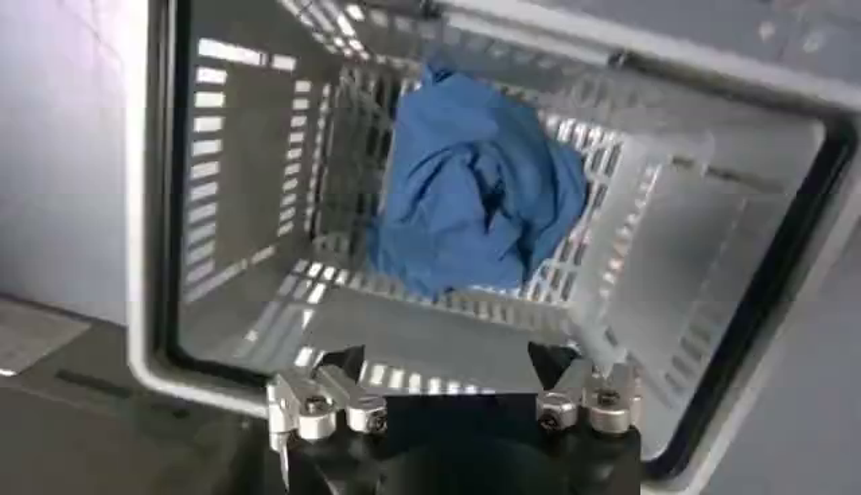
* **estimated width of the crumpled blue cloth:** 187 mm.
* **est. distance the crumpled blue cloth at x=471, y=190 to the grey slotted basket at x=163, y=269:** 225 mm.
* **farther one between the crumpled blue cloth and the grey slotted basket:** The crumpled blue cloth.
